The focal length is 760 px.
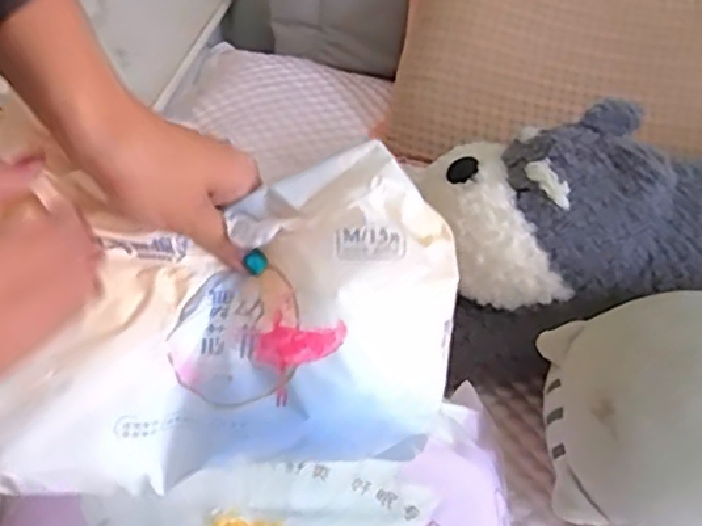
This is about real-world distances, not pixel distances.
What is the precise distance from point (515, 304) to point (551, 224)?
68 mm

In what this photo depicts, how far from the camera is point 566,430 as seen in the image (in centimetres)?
49.4

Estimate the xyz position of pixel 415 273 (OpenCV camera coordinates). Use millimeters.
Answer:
(32, 5, 380)

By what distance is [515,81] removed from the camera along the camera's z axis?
2.711 ft

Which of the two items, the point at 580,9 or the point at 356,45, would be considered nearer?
the point at 580,9

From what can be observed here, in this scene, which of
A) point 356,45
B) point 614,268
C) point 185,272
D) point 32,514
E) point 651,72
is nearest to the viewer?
point 185,272

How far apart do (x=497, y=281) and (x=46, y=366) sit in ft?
1.081

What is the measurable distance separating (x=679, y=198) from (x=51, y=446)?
0.491 m

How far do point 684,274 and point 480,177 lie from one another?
0.175 meters

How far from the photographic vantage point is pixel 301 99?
0.913m

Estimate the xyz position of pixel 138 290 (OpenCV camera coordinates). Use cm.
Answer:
(-10.5, 1.3, 38.6)

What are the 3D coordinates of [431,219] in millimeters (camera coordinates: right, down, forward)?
(42, -23, 391)

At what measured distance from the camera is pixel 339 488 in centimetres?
45.3

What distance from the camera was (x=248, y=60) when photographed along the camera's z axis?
969 mm

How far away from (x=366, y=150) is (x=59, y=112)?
150 mm

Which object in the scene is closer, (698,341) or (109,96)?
(109,96)

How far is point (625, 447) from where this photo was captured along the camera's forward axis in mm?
458

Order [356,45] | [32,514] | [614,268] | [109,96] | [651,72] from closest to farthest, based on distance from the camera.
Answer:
[109,96]
[32,514]
[614,268]
[651,72]
[356,45]

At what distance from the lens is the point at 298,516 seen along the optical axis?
0.438 metres

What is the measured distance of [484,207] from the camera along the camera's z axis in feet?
1.909

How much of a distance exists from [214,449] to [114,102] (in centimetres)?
17.9

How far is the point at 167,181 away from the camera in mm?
369

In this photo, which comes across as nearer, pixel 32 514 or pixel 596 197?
pixel 32 514
